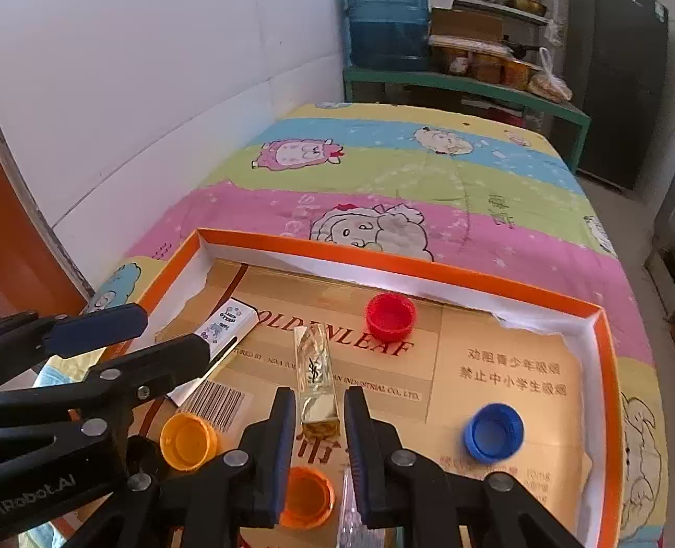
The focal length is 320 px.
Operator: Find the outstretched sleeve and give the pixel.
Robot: Can't see any outstretched sleeve
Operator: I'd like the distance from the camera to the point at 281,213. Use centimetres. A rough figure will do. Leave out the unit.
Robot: 29
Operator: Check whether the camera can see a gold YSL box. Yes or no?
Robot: Yes
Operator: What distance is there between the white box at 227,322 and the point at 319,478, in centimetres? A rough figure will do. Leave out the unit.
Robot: 11
